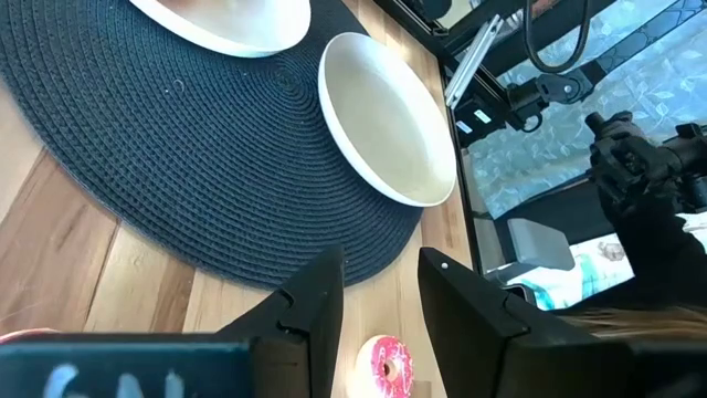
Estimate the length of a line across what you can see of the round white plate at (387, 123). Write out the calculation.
Physical size ~ 19.3 cm
Edges: (331, 41), (439, 203)
Apparent size = sqrt((439 - 331)**2 + (203 - 41)**2) = 195 px
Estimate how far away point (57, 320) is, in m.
0.16
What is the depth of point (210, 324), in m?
0.20
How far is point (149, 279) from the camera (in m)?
0.19
